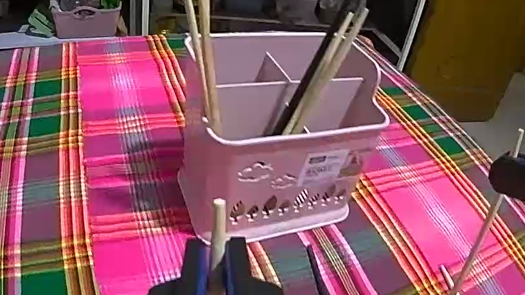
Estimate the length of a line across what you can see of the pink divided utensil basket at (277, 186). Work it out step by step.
Actual size ≈ 17.0 cm
Edges: (283, 32), (283, 234)
Size in pixels = 234 − 32 = 202 px
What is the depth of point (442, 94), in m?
1.666
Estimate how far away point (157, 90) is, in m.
0.482
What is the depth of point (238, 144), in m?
0.249
